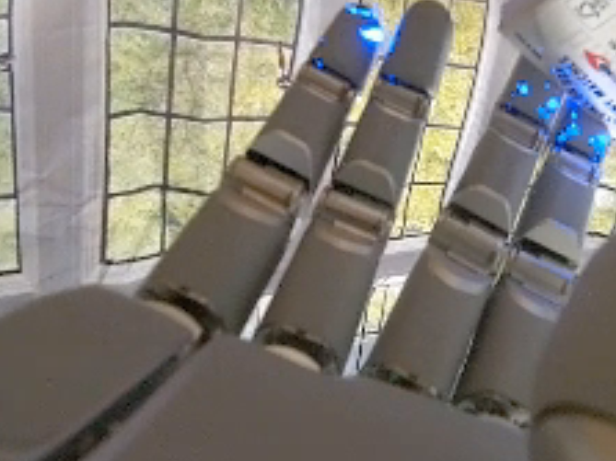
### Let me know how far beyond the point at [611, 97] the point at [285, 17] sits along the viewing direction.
45.5cm

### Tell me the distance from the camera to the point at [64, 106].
55.0cm

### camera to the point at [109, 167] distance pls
58.8cm

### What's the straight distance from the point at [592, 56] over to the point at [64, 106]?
49.5cm

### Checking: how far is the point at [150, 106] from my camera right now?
57.6cm

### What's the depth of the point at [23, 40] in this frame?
51.9cm

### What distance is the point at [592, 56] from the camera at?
12.5cm

